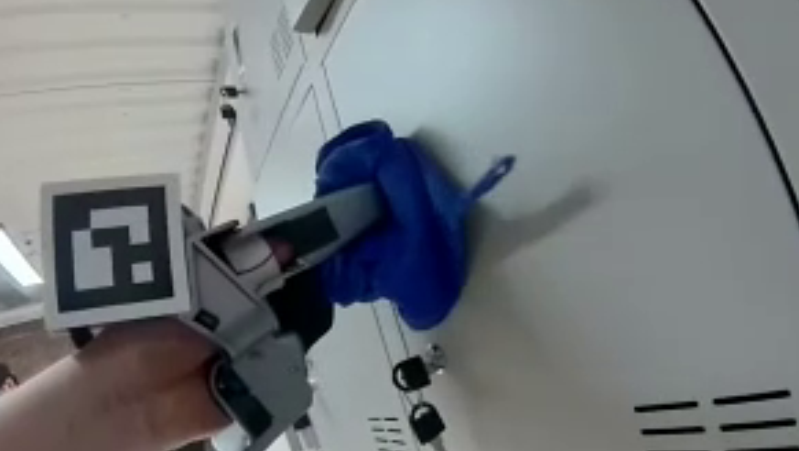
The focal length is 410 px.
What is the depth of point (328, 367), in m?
0.45
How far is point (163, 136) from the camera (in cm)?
243.7
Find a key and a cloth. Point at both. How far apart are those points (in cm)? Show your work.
Key: at (426, 424), depth: about 26.3 cm
Cloth: at (410, 265), depth: about 24.1 cm
Gap across the image: about 10.4 cm
Depth gap = 26.3 - 24.1 = 2.2 cm
Straight-line distance = sqrt(gap across the image^2 + depth gap^2) = sqrt(10.4^2 + 2.2^2) = 10.6 cm
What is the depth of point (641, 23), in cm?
13.3
